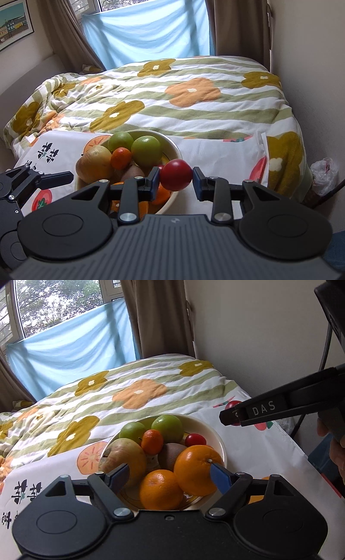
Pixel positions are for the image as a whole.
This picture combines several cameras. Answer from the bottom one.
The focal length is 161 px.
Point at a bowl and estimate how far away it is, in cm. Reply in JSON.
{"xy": [213, 439], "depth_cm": 25.5}
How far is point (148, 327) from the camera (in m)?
1.150
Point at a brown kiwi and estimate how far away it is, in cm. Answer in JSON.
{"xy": [170, 456], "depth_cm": 22.2}
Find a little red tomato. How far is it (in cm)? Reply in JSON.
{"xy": [195, 439], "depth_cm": 25.5}
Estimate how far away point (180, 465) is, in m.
0.178
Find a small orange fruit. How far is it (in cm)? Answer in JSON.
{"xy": [153, 441], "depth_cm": 23.0}
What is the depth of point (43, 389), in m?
1.228
